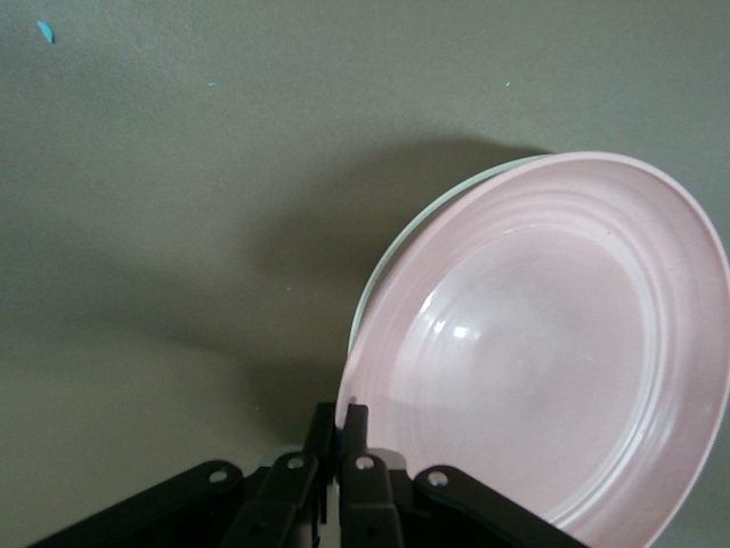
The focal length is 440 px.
(1) I want to know how far the pink plate seen at (548,344) is from the spot at (427,476). Give it in mm. Number only.
Solution: 142
(2) I want to know how far the spot at (51,457) is from the spot at (461,143). Give it in mm. Number only.
Solution: 251
(3) I want to know how far the spot at (538,422) is from the spot at (680,481). Give it in mm. Number only.
Solution: 79
(4) I want to know how far the spot at (152,203) is from the spot at (128,371). Give it in mm. Number only.
Solution: 83
(5) Is the spot at (152,203) nearer to the camera than the spot at (680,481), or the other way round?
Solution: spot at (152,203)
